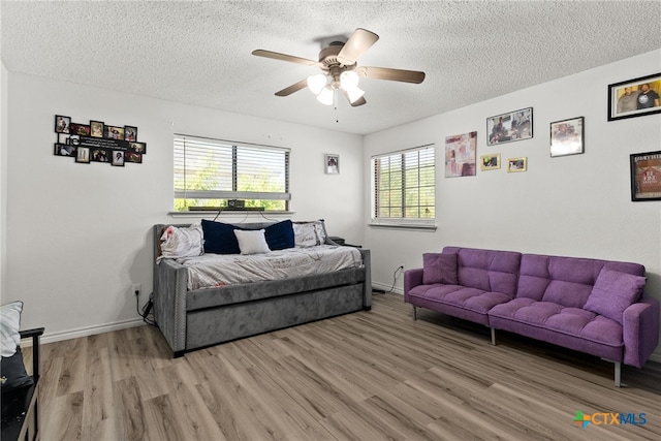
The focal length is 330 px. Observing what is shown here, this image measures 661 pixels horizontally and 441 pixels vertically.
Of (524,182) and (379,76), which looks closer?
(379,76)

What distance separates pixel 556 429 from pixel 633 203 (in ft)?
6.71

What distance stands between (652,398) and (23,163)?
5.21 m

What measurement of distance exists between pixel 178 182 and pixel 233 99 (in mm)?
1162

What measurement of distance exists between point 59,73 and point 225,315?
2.68 metres

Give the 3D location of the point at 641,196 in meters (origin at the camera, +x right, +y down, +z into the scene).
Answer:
(2.55, -0.19, 2.71)

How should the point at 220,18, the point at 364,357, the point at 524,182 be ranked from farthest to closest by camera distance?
1. the point at 524,182
2. the point at 364,357
3. the point at 220,18

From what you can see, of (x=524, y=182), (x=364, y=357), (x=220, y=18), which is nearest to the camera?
(x=220, y=18)

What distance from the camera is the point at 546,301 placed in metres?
2.99

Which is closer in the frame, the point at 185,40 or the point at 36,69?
the point at 185,40

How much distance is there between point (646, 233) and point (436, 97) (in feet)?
7.47

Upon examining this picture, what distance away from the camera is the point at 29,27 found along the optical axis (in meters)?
2.27

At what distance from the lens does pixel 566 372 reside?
2.46 m

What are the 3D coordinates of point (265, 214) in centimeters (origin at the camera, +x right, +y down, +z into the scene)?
(-87, -8, 448)

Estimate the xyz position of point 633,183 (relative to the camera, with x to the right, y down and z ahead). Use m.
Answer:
(2.52, -0.31, 2.75)

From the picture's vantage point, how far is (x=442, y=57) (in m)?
2.75

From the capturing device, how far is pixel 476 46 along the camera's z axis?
8.46 ft

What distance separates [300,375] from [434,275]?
195 cm

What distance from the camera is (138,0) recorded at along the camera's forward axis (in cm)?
200

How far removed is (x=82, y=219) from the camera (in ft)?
10.8

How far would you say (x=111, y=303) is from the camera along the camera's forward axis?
3430 mm

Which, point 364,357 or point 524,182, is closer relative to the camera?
point 364,357

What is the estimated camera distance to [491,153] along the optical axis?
3785 mm
